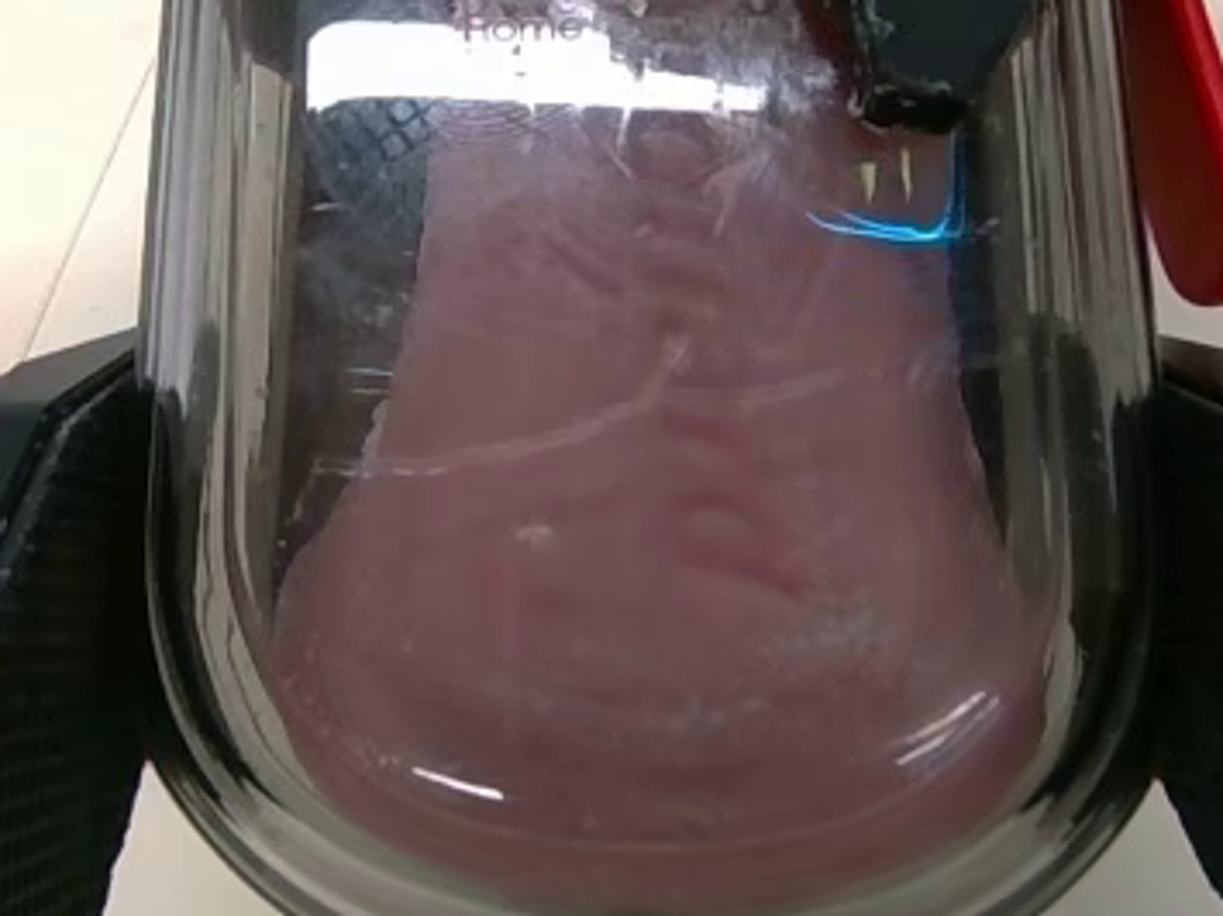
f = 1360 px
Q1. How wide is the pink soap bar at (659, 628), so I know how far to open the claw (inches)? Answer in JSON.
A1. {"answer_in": 1.5}

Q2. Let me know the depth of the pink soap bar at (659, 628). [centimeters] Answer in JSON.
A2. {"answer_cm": 7.8}

